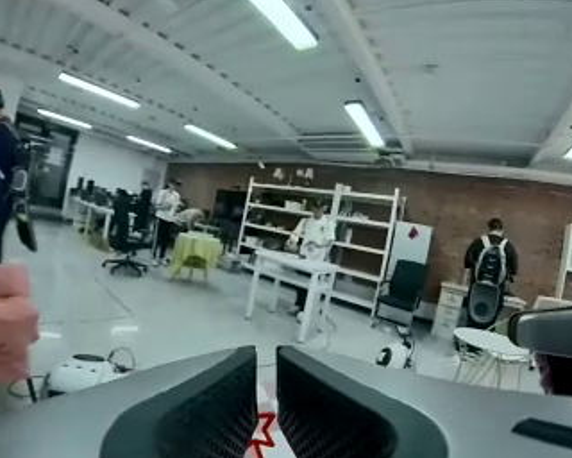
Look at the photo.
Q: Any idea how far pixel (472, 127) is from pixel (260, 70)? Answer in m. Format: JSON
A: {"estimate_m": 3.0}
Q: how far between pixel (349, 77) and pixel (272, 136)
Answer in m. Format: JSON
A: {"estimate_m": 2.5}
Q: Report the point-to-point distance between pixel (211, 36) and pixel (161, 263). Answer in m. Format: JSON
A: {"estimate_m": 3.7}
